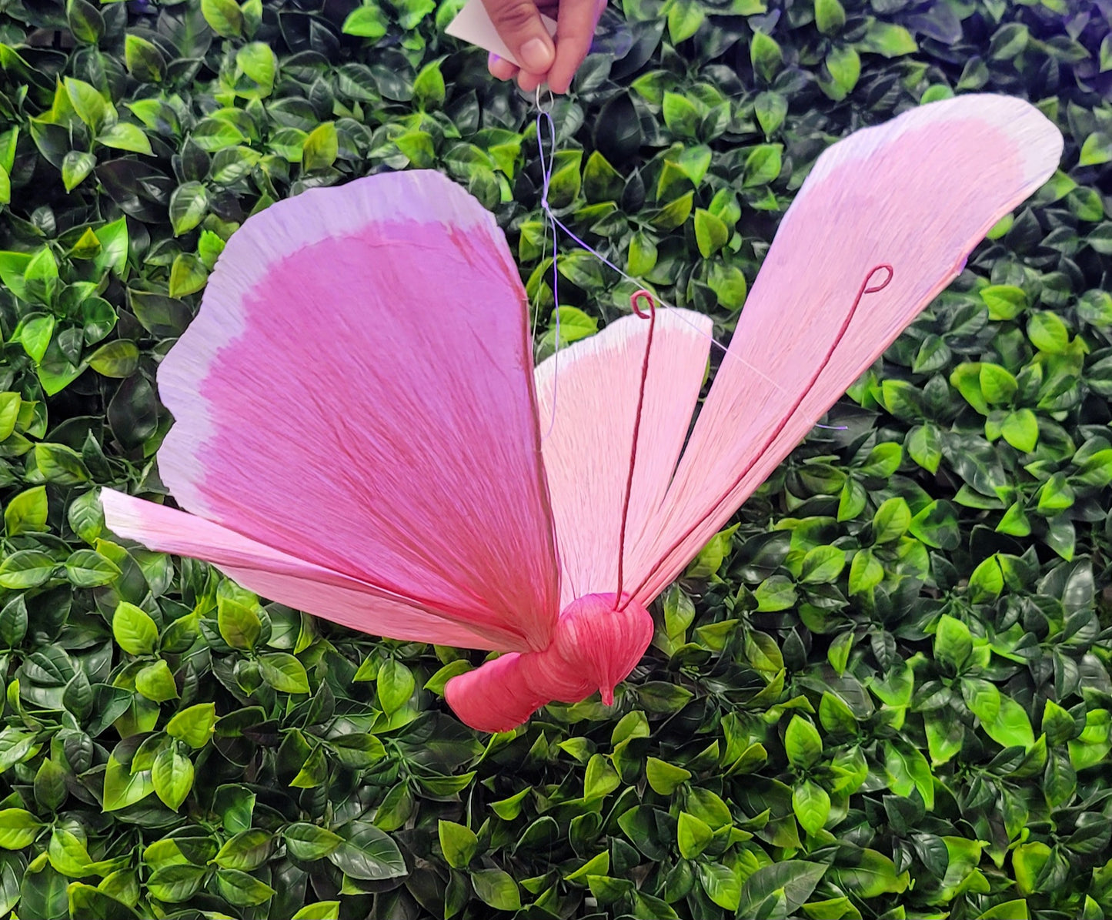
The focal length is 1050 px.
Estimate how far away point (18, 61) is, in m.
0.52
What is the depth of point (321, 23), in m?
0.55
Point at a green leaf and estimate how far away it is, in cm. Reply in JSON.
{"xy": [367, 854], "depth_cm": 47.2}
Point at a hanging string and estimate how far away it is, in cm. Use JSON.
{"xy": [550, 224], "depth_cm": 56.1}
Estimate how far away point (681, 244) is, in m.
0.57
